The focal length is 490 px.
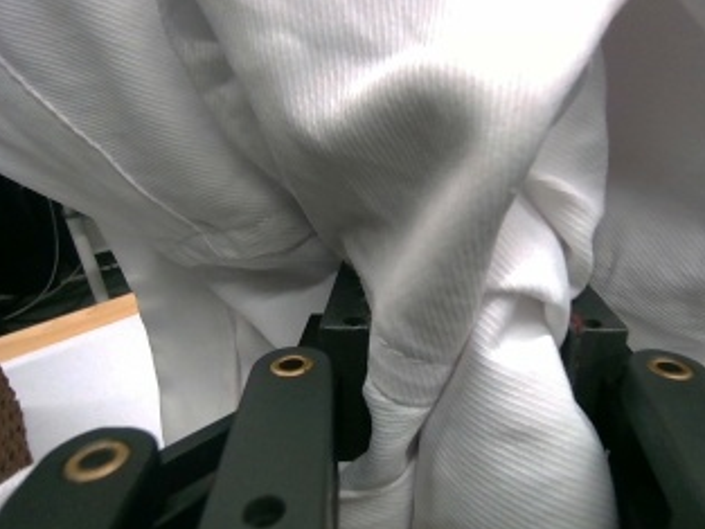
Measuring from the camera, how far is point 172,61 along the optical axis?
0.306ft

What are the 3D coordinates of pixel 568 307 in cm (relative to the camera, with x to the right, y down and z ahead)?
(3.5, 0.7, 7.6)

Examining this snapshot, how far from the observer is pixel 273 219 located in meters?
0.103

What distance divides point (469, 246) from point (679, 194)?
5.2 cm

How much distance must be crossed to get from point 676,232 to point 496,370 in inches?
1.96

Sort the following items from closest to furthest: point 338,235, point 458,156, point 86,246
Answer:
point 458,156
point 338,235
point 86,246

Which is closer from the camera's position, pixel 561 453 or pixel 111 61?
pixel 561 453

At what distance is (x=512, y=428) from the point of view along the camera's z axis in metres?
0.068

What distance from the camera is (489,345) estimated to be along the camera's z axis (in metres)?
0.072

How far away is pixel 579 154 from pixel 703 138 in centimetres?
2.2

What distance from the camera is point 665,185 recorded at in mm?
87

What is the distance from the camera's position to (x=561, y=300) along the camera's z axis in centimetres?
7.4

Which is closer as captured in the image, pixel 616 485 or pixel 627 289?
pixel 616 485

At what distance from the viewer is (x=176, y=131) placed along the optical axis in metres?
0.096

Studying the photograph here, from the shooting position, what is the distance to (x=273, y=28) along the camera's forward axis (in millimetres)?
73

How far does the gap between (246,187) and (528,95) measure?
59 mm

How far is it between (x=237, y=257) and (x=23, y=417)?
1.154ft

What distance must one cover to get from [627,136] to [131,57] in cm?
9.2

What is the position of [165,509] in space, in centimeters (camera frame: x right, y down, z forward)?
(-2.3, 3.1, 6.4)

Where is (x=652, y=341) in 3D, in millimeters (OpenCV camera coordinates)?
(65, 17, 99)

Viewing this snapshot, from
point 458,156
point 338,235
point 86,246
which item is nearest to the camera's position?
point 458,156

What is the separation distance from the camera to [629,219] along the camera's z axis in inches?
3.61

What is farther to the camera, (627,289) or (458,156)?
(627,289)
